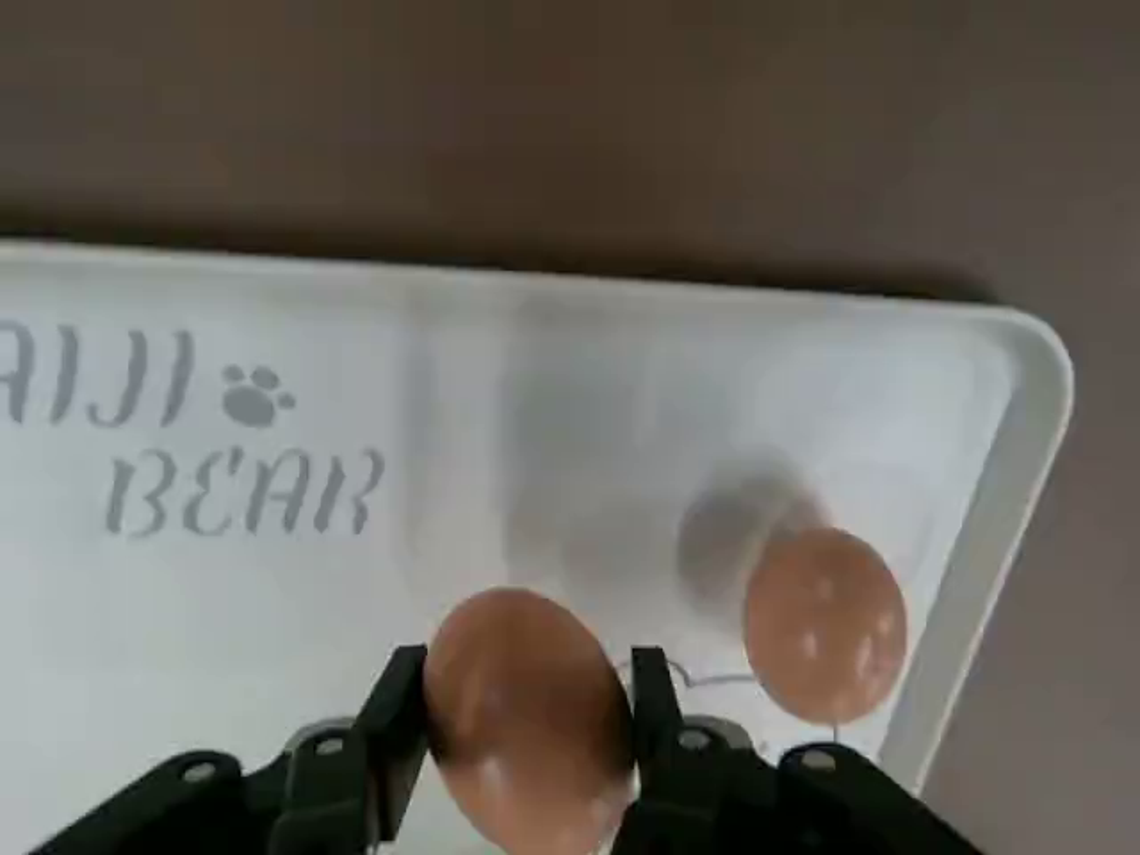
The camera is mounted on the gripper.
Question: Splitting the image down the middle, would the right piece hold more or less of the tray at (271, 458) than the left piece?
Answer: less

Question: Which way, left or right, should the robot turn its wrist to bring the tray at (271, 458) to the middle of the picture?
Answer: left

